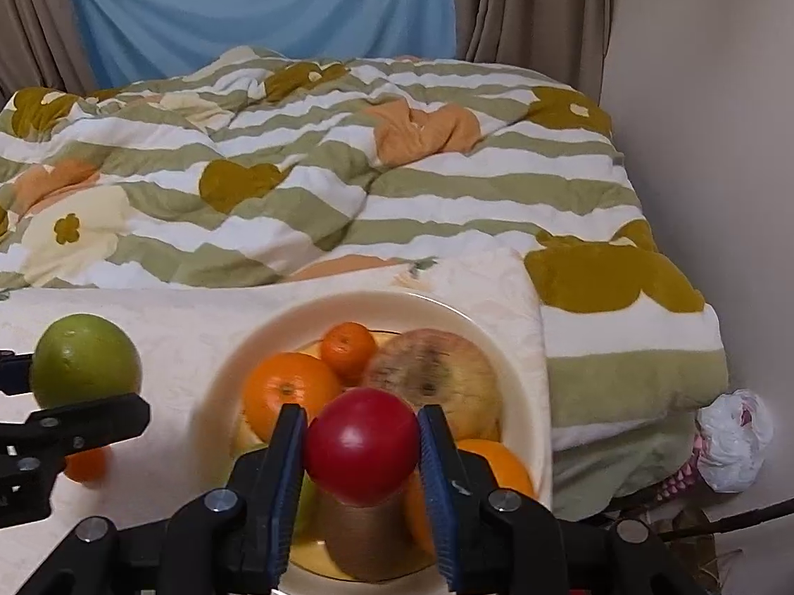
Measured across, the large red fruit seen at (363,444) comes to 1.1 inches.
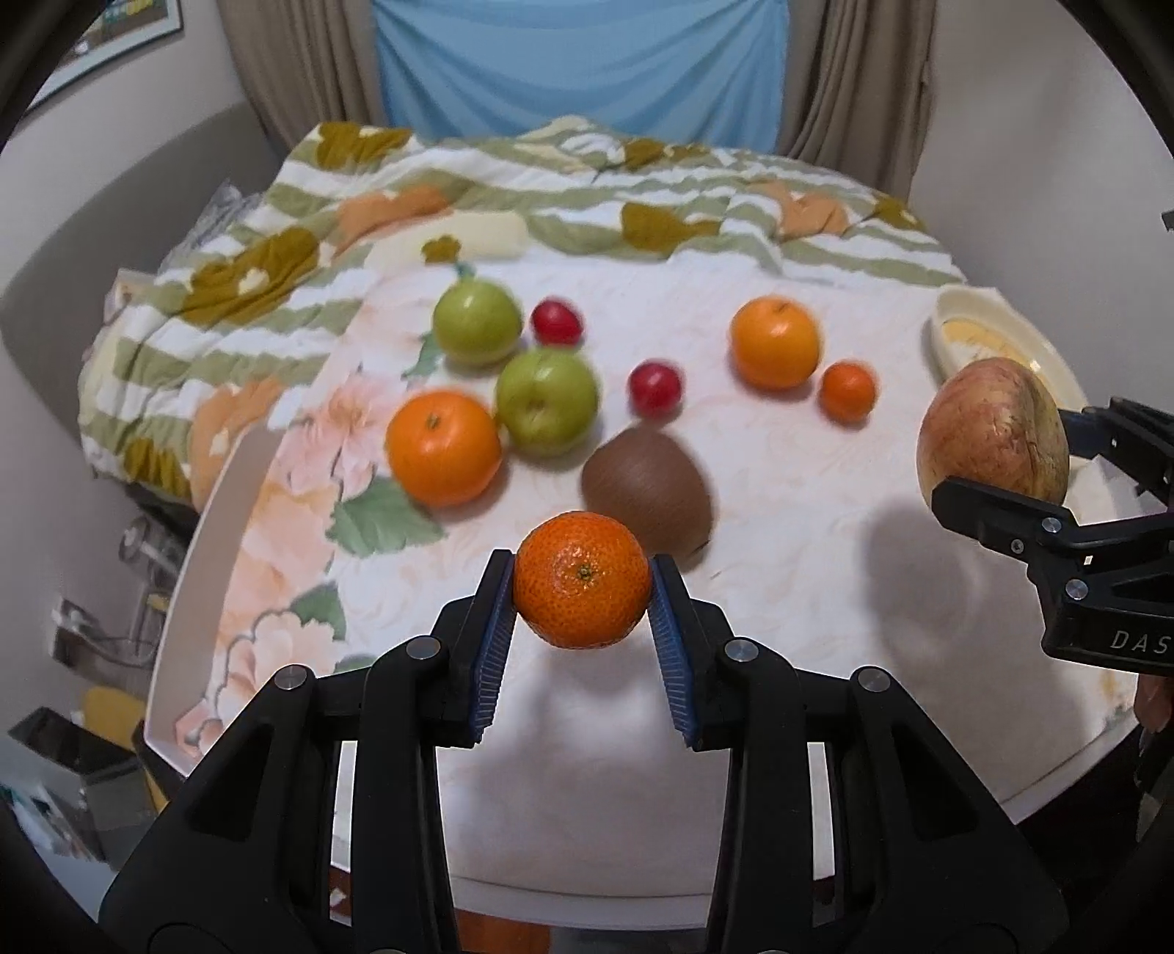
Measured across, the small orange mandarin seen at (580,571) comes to 1.3 inches.
